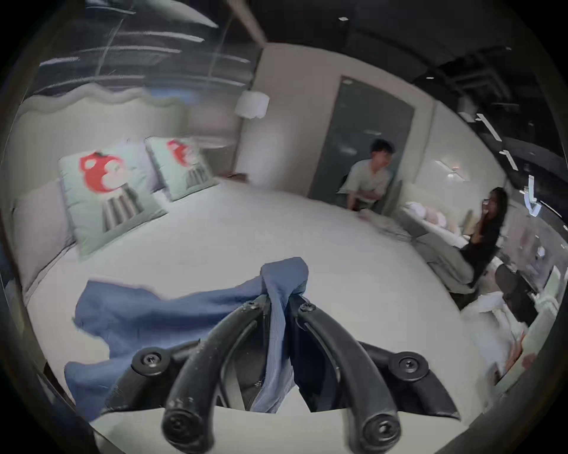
> How far is the spot at x=287, y=113 from where the picture was taken? (Unit: metres)
I'd estimate 2.29 metres.
> How far is the spot at x=160, y=281 from me, looking through this camera? (Unit: metres)
About 0.35 metres from the camera.
> Looking at this photo, what's the depth of the spot at x=295, y=126? (Unit: metres)
Its depth is about 2.37 metres.
